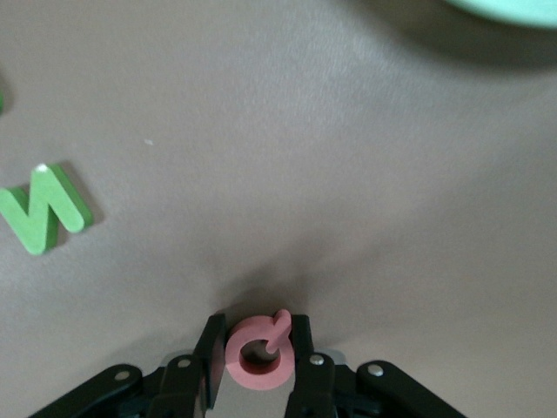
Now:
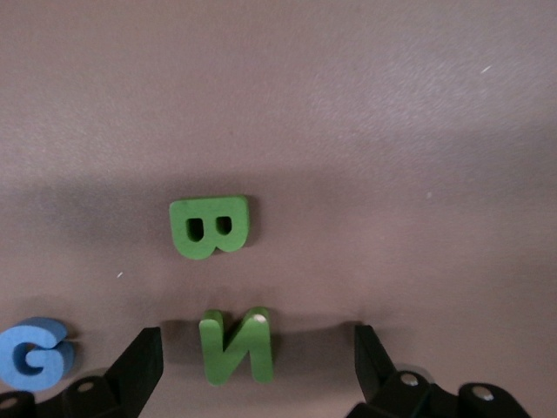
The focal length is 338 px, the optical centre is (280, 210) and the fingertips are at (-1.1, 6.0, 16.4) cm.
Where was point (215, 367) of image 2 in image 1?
[28, 234]
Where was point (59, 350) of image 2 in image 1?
out of view
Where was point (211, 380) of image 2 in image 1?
[31, 247]
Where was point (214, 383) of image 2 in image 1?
[35, 250]
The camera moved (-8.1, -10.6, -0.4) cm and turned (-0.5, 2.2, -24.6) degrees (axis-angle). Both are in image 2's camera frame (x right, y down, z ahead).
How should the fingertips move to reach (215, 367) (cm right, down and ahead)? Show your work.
Match in image 1: (28, 234)
Lens distortion: small
Without the rotation = (28, 234) rotated by (0.5, -2.2, 24.6) degrees = (21, 119)
Shift in y = 119 - 367 = -248 px
Pixels from centre = 119 - 210 = -91 px
Depth = (focal length * move down - pixels from centre * move ahead) / shift = (338 * (-10.6) - (-91) * (-0.4)) / (-248) = (-3582.8 - 36.4) / (-248) = -3619.2 / (-248) = 14.6 cm
Right of the camera = (x - centre x) * depth / focal length = (215 - 280) * 14.6 / 338 = -2.8 cm
Down from the camera = (y - centre y) * depth / focal length = (367 - 210) * 14.6 / 338 = 6.8 cm
From the fingertips = (right, down, depth) - fingertips = (-2.8, 6.8, 14.6) - (-1.1, 6.0, 16.4) = (-1.7, 0.8, -1.8) cm
Between the fingers? yes
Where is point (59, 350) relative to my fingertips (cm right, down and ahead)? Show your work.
Match in image 1: out of view, so can't triangulate
Depth: about 14.7 cm
Right of the camera = (x - centre x) * depth / focal length = (59 - 280) * 14.7 / 338 = -9.6 cm
Down from the camera = (y - centre y) * depth / focal length = (350 - 210) * 14.7 / 338 = 6.1 cm
From the fingertips = (right, down, depth) - fingertips = (-9.6, 6.1, 14.7) - (-1.1, 6.0, 16.4) = (-8.5, 0.1, -1.7) cm
Between the fingers? no
